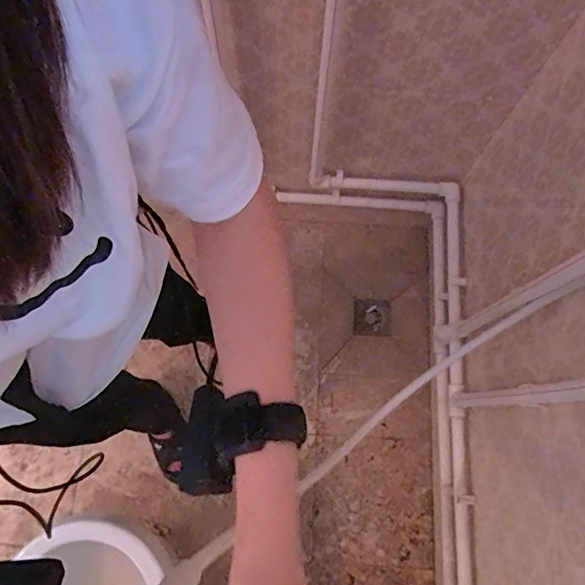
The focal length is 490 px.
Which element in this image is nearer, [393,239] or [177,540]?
[177,540]

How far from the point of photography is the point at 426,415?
50.93 inches

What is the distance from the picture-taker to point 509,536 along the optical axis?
2.695 ft

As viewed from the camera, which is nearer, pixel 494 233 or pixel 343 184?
pixel 494 233

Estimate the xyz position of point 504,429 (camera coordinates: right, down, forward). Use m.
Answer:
(0.365, 0.235, 0.839)

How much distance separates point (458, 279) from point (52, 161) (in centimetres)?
100.9

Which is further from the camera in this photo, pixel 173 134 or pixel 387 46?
pixel 387 46

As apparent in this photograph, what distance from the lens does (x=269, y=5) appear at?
71.4 centimetres

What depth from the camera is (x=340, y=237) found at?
1.497 metres

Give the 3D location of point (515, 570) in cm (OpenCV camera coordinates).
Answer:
(36.3, 45.3, 79.3)

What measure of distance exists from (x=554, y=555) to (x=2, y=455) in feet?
4.229

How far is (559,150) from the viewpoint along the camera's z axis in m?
0.760

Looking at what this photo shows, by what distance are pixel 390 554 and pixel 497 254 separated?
31.79 inches

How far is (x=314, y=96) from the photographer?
910mm

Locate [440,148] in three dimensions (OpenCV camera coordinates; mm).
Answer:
(319, -309, 1050)

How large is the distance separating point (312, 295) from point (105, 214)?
1.239 m

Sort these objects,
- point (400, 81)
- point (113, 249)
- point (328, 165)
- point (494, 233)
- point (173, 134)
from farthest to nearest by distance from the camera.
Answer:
point (328, 165) > point (494, 233) > point (400, 81) > point (113, 249) > point (173, 134)

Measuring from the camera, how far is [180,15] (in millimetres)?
211

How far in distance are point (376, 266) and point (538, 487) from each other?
0.829m

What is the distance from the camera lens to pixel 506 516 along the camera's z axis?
2.735 feet

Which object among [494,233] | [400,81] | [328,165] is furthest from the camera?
[328,165]

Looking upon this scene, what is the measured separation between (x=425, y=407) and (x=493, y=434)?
420 mm

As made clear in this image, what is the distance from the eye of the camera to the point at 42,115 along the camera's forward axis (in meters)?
0.197
